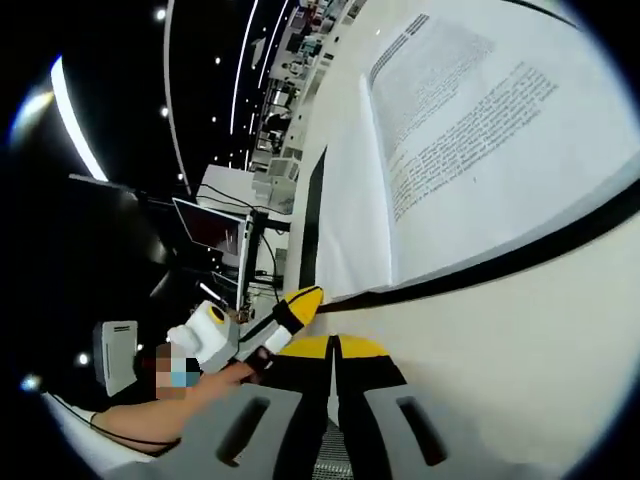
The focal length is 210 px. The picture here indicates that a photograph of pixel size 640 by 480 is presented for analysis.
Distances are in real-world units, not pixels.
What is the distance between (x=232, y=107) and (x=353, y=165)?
5.612 metres

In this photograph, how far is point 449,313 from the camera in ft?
0.309

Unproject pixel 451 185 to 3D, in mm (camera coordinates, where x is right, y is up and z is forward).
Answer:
(63, 30, 92)

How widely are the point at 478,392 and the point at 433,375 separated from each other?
0.032 metres

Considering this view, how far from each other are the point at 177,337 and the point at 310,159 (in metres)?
0.543

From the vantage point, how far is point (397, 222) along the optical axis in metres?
0.136

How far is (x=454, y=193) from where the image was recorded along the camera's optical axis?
0.296 feet

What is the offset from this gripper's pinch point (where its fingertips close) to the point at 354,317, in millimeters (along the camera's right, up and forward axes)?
(20, -6, 61)

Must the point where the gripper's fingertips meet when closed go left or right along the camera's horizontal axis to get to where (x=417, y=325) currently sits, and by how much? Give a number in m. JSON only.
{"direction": "right", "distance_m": 0.050}

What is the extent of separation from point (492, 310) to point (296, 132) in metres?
2.855

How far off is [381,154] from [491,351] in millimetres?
166

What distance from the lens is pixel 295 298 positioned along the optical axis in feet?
0.869

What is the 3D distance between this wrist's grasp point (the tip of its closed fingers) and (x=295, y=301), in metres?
0.134

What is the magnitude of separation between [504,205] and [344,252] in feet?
0.549

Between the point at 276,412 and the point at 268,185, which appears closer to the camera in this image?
the point at 276,412

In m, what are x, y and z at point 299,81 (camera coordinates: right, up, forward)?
(-0.785, 4.389, 4.395)

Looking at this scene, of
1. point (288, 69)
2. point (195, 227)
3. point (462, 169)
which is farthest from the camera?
point (288, 69)

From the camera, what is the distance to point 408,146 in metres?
0.132

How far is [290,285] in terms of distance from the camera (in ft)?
1.608

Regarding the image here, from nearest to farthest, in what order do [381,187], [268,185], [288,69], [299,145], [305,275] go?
1. [381,187]
2. [305,275]
3. [299,145]
4. [268,185]
5. [288,69]

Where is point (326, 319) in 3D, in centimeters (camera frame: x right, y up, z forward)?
(-0.3, -9.2, 24.8)

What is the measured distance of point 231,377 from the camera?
0.656ft

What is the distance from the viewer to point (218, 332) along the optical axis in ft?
0.655

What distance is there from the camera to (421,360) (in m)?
0.102

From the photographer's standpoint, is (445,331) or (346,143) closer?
(445,331)

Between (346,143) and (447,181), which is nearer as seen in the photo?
(447,181)

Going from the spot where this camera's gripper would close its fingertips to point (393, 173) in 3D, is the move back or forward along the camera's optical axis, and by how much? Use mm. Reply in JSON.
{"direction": "forward", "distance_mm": 22}
